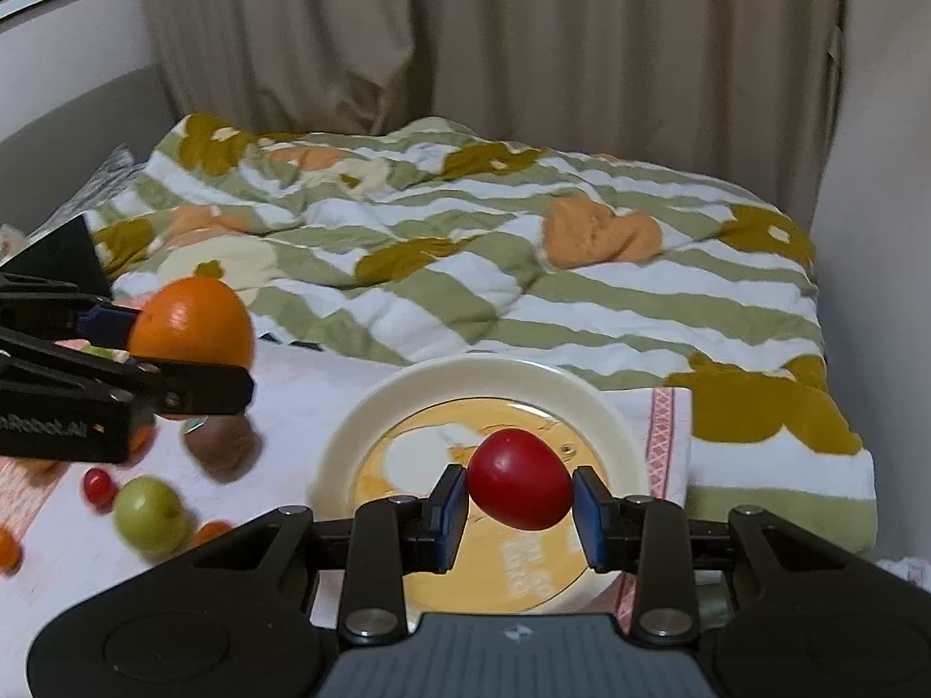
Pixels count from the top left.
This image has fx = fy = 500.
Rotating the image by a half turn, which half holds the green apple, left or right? right
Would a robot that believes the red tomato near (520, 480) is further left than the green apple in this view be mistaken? yes
